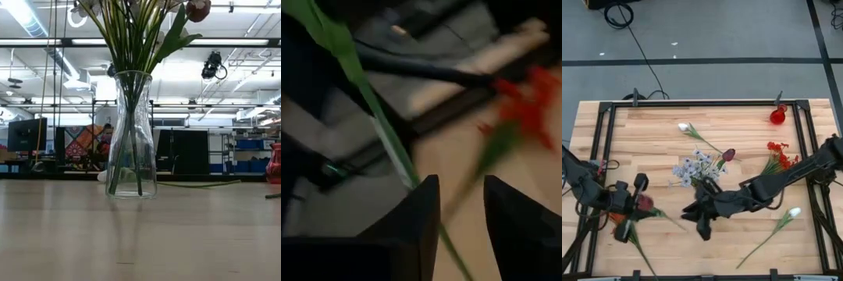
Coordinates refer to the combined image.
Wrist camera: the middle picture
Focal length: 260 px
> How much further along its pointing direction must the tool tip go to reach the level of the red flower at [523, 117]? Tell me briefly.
Approximately 28.4 cm.
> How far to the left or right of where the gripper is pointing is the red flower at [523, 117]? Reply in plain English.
Roughly 11.9 cm to the right for the red flower at [523, 117].
